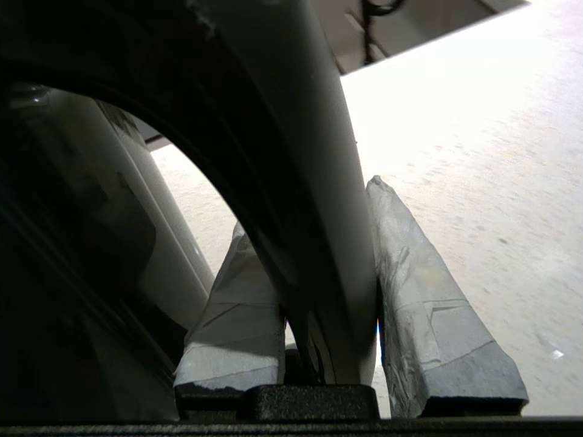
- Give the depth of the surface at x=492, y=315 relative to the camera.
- The z-distance from the camera to the surface at x=492, y=315 is 293 millimetres.
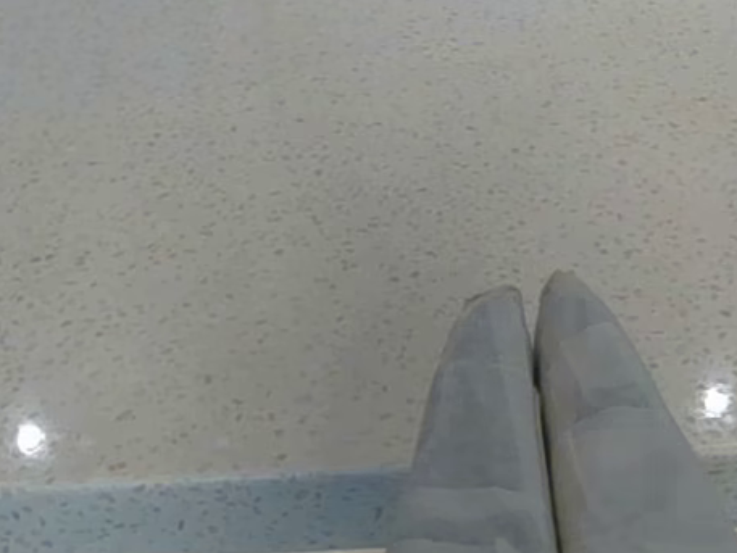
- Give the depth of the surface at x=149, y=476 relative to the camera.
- The z-distance from the camera to the surface at x=149, y=476 is 309 millimetres.
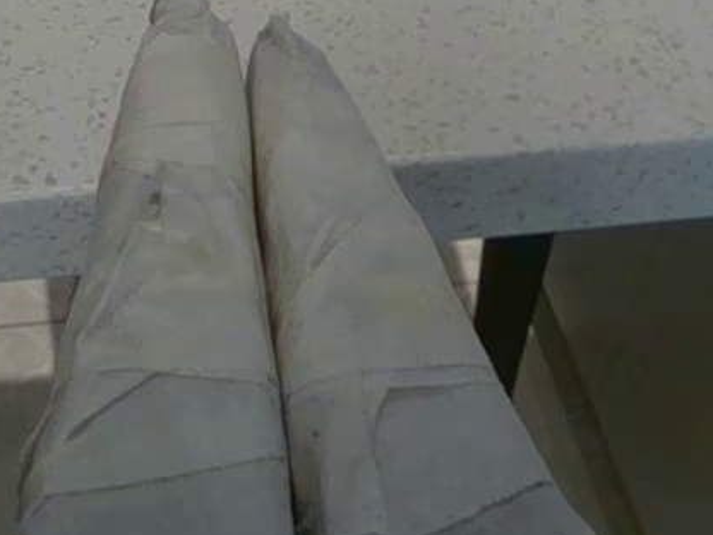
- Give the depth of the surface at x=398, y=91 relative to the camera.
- The z-distance from the camera to the surface at x=398, y=91 is 318 millimetres.
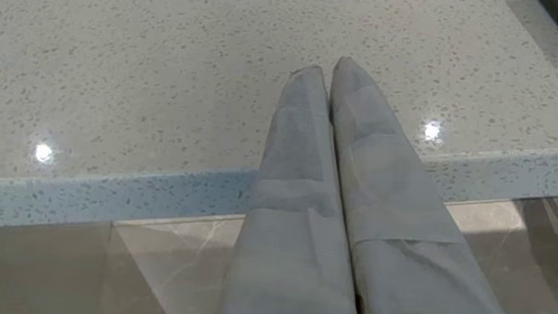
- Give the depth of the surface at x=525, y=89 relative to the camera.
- The z-distance from the camera to the surface at x=525, y=89 is 356 millimetres.
